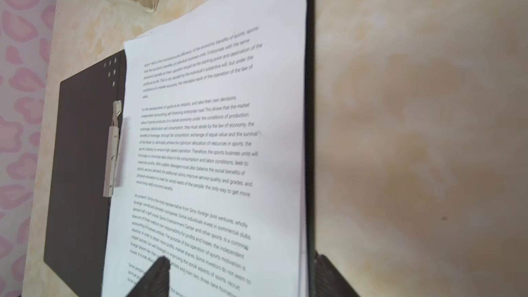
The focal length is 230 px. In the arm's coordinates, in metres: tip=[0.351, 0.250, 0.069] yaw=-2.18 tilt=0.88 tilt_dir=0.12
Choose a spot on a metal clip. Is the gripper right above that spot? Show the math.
Metal clip: at (114, 131)
Spot straight below the gripper: (296, 238)
Error right in the picture ≈ -0.193 m
Error up in the picture ≈ 0.077 m
Picture right, in the arm's axes = (cos(yaw), sin(yaw)) = (cos(-2.18), sin(-2.18)) = (-0.572, -0.820)
Picture up, in the arm's axes = (-sin(yaw), cos(yaw)) = (0.820, -0.572)
Move = error right · picture right + error up · picture up = -0.193 · (-0.572, -0.820) + 0.077 · (0.820, -0.572) = (0.174, 0.114) m
Target = tip + move = (0.351, 0.250) + (0.174, 0.114) = (0.525, 0.364) m
Length of the move = √(0.174² + 0.114²) = 0.208 m
Lined up (within 0.02 m)? 0.208 ≥ 0.02, so no
